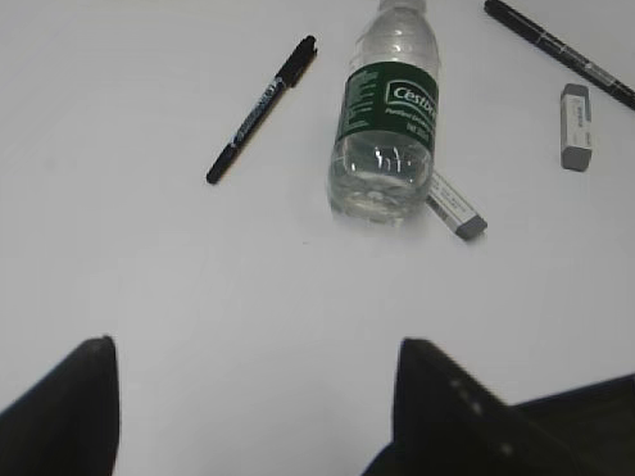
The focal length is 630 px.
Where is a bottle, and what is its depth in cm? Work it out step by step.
Location: (379, 176)
Endpoints: (345, 92), (437, 111)
Span in the image = √((437 - 345)² + (111 - 92)²) = 94 px
Real span ≈ 5.6 cm
Depth = focal length × real span / span in the image = 630 × 5.6 / 94 = 37.5 cm
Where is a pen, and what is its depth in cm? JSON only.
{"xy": [285, 80], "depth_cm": 43.9}
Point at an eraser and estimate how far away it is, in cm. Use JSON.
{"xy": [576, 108], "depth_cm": 43.0}
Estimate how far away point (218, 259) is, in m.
0.378
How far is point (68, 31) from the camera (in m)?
0.467
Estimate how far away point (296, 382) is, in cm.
34.2
